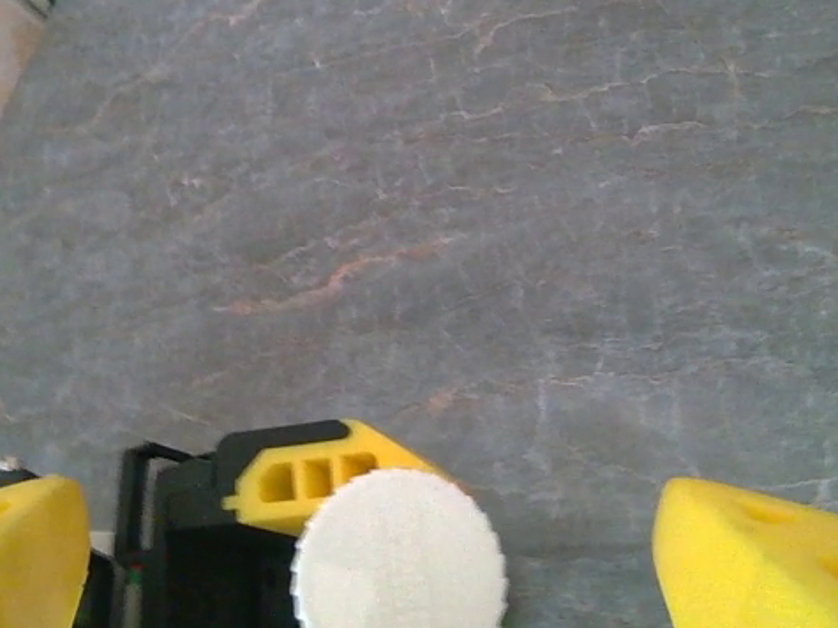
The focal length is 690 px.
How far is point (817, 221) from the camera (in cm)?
36.7
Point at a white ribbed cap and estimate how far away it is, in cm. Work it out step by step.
Location: (399, 584)
Edge pixels: (293, 575), (503, 575)
Size in the image = 503 - 293 = 210 px
Physical size: about 4.1 cm
Distance from the camera = focal length * physical size / size in the image = 690 * 4.1 / 210 = 13.5 cm
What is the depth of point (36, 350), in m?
0.565
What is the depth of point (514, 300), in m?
0.418
